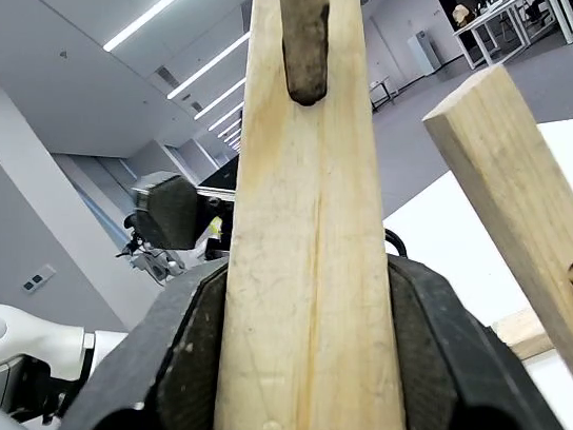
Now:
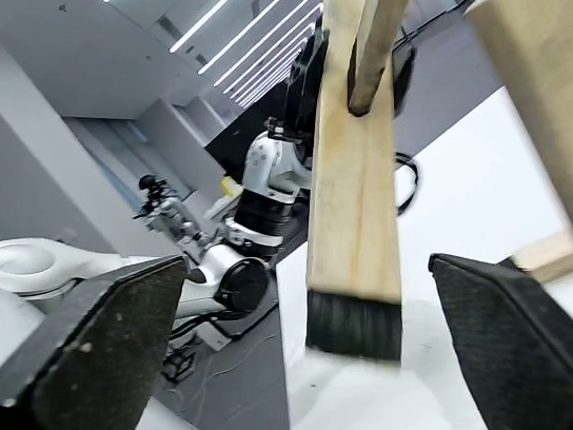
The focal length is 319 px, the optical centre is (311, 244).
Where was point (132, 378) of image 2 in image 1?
on the gripper
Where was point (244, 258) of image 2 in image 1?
hidden
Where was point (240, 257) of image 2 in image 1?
hidden
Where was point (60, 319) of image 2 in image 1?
on the gripper
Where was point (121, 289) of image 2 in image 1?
on the gripper
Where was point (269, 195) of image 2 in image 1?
hidden
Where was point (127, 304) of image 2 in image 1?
on the gripper
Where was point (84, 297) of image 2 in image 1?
on the gripper
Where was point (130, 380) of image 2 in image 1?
on the gripper
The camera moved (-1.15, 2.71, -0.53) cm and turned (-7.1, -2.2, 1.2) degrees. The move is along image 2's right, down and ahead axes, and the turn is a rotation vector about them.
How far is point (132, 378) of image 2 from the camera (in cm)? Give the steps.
Same point in image 1: it moves with the camera, so can't triangulate
Depth ≈ 7.2 cm
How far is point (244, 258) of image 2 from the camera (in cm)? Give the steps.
Same point in image 1: hidden, so can't triangulate
Depth ≈ 36.0 cm
